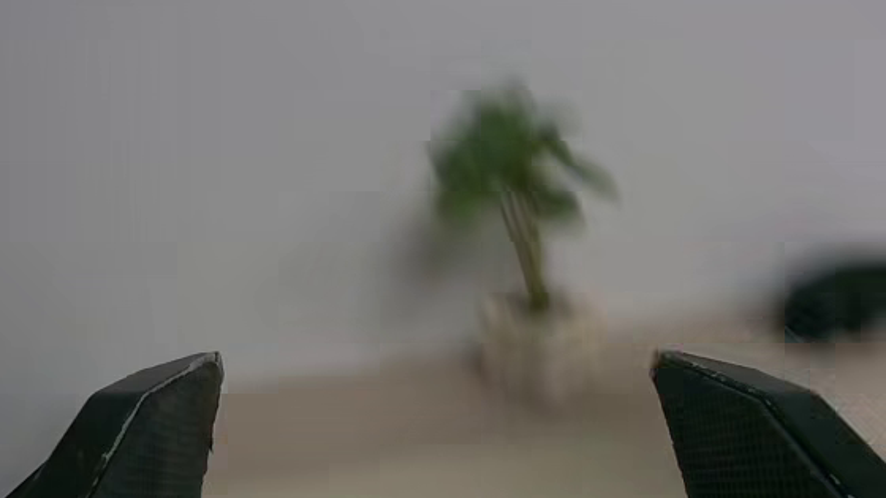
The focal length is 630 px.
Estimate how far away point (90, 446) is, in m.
0.07
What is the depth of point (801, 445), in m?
0.07
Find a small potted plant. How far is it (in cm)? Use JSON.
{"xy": [503, 160], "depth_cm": 52.2}
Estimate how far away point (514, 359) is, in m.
0.58
